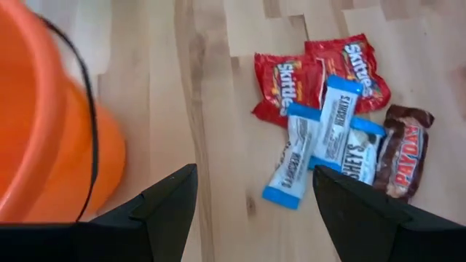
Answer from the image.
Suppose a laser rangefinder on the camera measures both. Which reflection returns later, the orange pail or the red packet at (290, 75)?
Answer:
the red packet
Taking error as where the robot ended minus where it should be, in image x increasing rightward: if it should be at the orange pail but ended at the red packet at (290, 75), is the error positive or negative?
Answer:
positive
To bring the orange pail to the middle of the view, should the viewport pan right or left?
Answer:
left
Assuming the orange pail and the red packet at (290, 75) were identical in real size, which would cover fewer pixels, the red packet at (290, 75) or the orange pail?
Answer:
the red packet
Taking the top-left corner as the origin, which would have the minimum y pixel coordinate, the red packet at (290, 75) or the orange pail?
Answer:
the red packet
